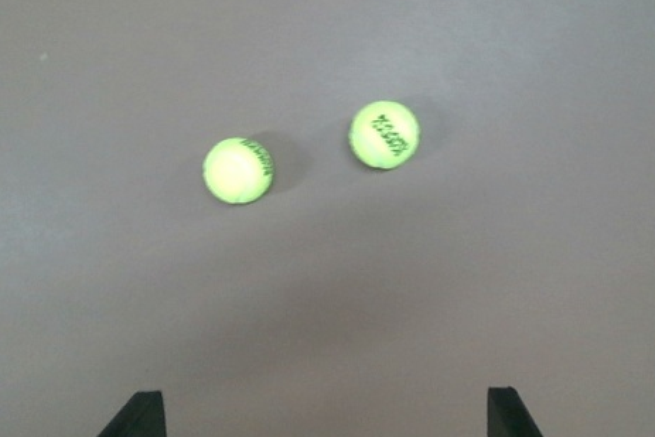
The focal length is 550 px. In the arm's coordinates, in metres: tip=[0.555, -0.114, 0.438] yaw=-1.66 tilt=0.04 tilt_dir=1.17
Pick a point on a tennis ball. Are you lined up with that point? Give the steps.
Tennis ball: pixel (238, 169)
Where the gripper would land: (365, 211)
Offset right in the picture ~ -0.123 m
Offset up in the picture ~ 0.051 m
Picture right, in the arm's axes = (cos(yaw), sin(yaw)) = (cos(-1.66), sin(-1.66)) = (-0.089, -0.996)
Picture up, in the arm's axes = (-sin(yaw), cos(yaw)) = (0.996, -0.089)
Move = offset right * picture right + offset up * picture up = -0.123 * (-0.089, -0.996) + 0.051 * (0.996, -0.089) = (0.062, 0.118) m
Target = tip + move = (0.555, -0.114) + (0.062, 0.118) = (0.617, 0.004) m
Length of the move = sqrt(0.062**2 + 0.118**2) = 0.133 m
Lined up (within 0.02 m)? 0.133 >= 0.02, so no
